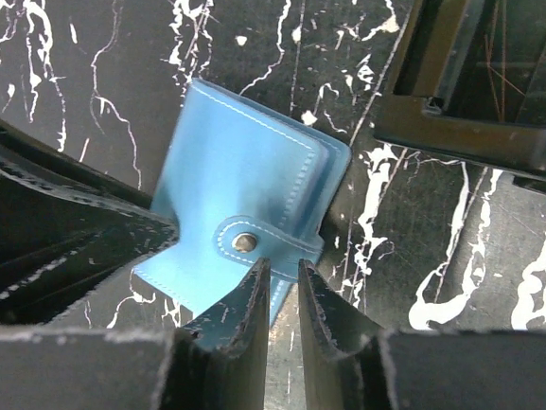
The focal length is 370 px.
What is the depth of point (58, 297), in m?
0.14
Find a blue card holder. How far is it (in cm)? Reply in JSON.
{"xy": [251, 173], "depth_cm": 16.0}
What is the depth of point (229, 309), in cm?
9.4
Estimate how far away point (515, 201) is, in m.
0.14
